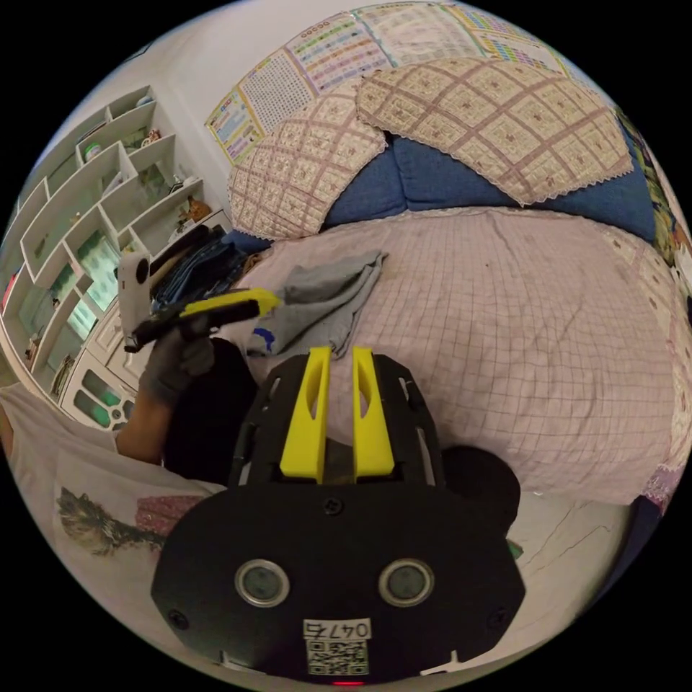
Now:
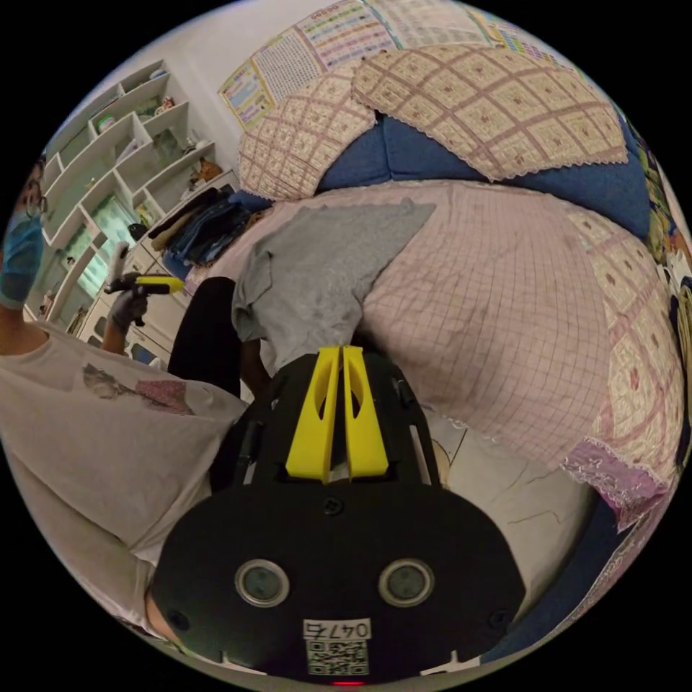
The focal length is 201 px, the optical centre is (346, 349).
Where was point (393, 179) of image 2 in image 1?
[410, 209]
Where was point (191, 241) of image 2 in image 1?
[180, 289]
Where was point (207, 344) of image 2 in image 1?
[213, 437]
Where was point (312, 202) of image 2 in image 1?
[320, 240]
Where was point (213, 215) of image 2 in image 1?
[205, 258]
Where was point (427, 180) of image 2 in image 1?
[451, 209]
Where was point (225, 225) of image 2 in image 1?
[219, 270]
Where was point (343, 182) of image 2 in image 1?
[353, 215]
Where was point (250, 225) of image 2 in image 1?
[248, 269]
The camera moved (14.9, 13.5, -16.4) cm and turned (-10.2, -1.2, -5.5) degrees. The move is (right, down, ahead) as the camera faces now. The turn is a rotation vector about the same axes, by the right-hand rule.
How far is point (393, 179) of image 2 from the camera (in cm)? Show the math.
Match in image 1: (410, 209)
Lens distortion: too large to triangulate
Depth by eye: about 86.2 cm
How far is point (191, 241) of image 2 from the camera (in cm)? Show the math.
Match in image 1: (180, 289)
Lens distortion: too large to triangulate
Depth by eye: about 95.5 cm
